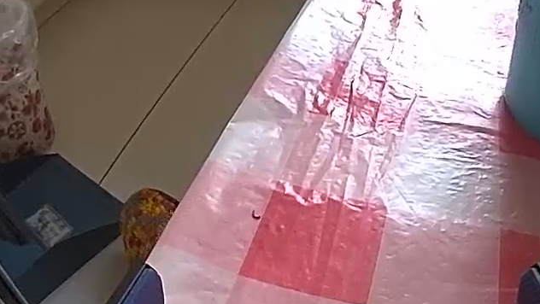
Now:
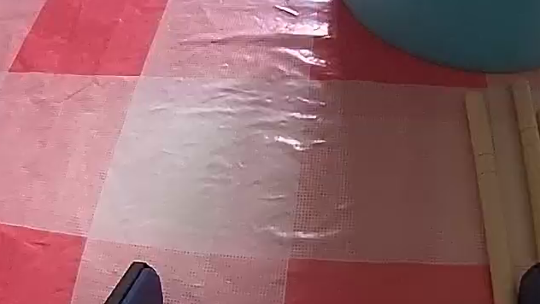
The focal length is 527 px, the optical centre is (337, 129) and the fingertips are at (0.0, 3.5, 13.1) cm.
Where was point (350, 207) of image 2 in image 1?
[527, 212]
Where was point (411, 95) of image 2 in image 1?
out of view
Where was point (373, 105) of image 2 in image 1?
[532, 168]
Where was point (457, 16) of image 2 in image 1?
out of view
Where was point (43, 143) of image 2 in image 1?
[346, 156]
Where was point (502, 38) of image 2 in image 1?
out of view
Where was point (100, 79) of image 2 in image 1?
[377, 130]
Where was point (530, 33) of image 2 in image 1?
out of view
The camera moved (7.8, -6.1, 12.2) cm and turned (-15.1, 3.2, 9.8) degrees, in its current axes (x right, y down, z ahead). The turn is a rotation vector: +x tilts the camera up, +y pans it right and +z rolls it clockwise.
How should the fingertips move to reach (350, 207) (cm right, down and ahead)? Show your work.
Same point in image 1: (527, 212)
Lens distortion: noticeable, but triangulation still works here
Without the rotation = (527, 212) rotated by (15.1, -3.2, -9.8) degrees = (494, 42)
Disparity in y = 42 - 207 = -165 px
Pixels from centre = 42 - 129 = -87 px
Depth = (focal length × move down - pixels from centre × move ahead) / disparity = (527 × (-6.1) - (-87) × 12.2) / (-165) = (-3214.7 - (-1061.4)) / (-165) = -2153.3 / (-165) = 13.1 cm
Right of the camera = (x - centre x) × depth / focal length = (350 - 337) × 13.1 / 527 = 0.3 cm
Down from the camera = (y - centre y) × depth / focal length = (207 - 129) × 13.1 / 527 = 1.9 cm
Offset = (right, down, depth) - fingertips = (0.3, 1.9, 13.1) - (0.0, 3.5, 13.1) = (0.3, -1.6, 0.0) cm
Would closing now pinch that exact spot? maybe
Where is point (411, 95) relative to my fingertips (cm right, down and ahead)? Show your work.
Same point in image 1: out of view, so can't triangulate
Depth by eye ≈ 15.5 cm
Right of the camera = (x - centre x) × depth / focal length = (411 - 337) × 15.5 / 527 = 2.2 cm
Down from the camera = (y - centre y) × depth / focal length = (95 - 129) × 15.5 / 527 = -1.0 cm
Offset = (right, down, depth) - fingertips = (2.2, -1.0, 15.5) - (0.0, 3.5, 13.1) = (2.2, -4.5, 2.4) cm
Would closing now pinch that exact spot? no
